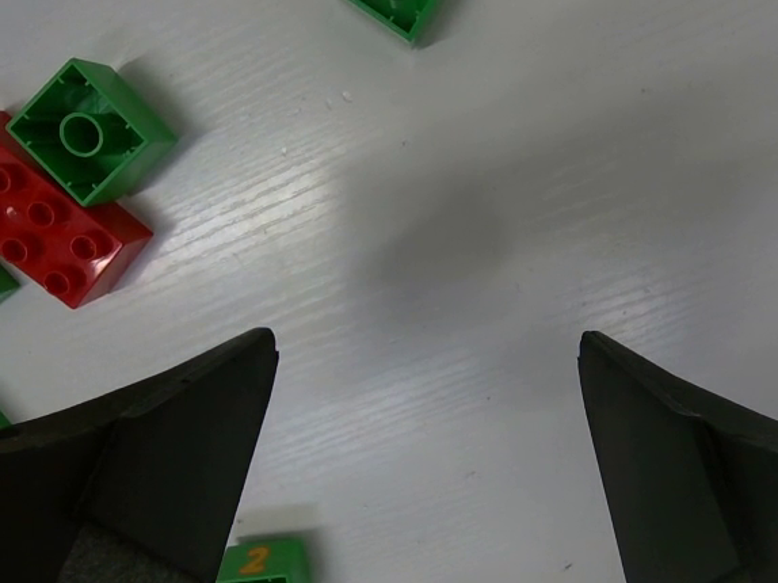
For the red long lego @ [73, 248] to end up horizontally centred in the image, which way sideways does it need to move? Answer in JSON.
=> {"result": "right"}
Should the robot shift its gripper right or left to close the space between the gripper and the green brick @ [88, 129]? Answer in JSON.
=> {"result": "left"}
Horizontal position check: is the red long lego @ [73, 248] right or left of the dark green lego @ [266, 571] in the image? Answer in JSON.
=> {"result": "left"}
